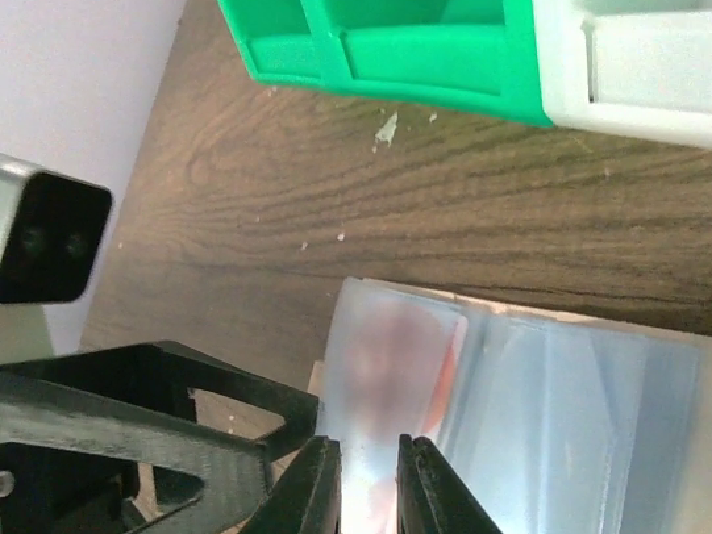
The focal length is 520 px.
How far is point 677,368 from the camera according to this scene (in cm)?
12.6

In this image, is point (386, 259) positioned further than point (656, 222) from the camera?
Yes

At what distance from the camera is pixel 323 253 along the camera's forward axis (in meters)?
0.28

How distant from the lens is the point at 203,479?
0.12m

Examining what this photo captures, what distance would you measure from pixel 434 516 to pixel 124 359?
6.43 inches

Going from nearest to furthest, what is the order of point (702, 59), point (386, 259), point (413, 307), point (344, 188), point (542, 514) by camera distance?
1. point (702, 59)
2. point (542, 514)
3. point (413, 307)
4. point (386, 259)
5. point (344, 188)

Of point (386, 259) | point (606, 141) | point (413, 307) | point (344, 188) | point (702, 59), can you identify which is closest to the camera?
point (702, 59)

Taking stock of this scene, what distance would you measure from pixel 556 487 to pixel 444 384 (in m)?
0.05

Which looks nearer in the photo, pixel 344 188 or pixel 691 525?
pixel 691 525

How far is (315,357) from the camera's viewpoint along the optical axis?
25.4 centimetres

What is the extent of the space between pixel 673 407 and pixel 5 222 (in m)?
0.18

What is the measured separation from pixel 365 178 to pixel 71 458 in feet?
0.58

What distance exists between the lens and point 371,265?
24.1cm

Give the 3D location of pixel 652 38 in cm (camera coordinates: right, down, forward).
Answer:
(6.7, -5.2, 11.6)

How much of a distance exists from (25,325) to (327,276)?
0.442 feet

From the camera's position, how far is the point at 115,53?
2.301 feet

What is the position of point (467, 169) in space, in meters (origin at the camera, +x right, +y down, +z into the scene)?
(0.046, -0.040, 0.212)

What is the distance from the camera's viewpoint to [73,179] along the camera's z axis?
0.16 meters

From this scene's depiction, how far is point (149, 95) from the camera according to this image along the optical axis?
730 millimetres

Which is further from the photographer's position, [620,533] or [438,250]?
[438,250]

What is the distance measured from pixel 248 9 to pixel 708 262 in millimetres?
287

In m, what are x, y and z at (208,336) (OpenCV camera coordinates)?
(-0.101, 0.048, 0.352)

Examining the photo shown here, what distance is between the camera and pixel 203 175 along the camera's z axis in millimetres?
453
